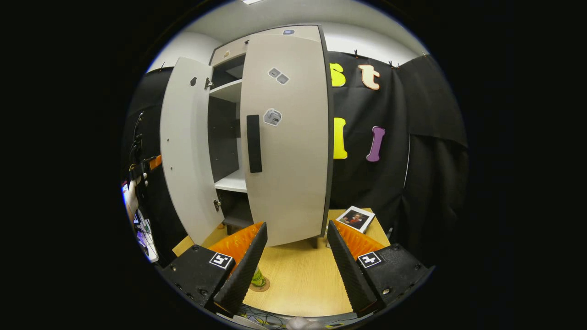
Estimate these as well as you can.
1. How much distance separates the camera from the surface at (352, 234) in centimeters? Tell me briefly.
About 11.0 cm from the camera.
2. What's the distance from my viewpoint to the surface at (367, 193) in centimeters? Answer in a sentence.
I'd say 101.3 cm.
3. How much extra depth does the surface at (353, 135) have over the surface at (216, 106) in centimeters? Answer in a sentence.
Depth difference is 40.2 cm.
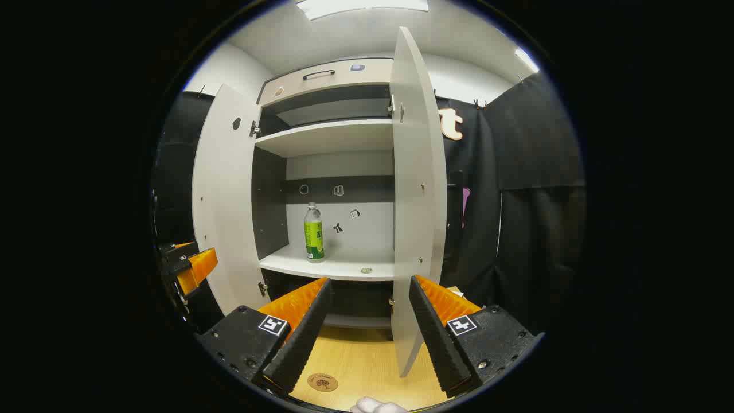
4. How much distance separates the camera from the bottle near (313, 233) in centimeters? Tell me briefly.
About 52.8 cm from the camera.
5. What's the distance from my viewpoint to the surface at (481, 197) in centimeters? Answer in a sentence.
I'd say 94.4 cm.
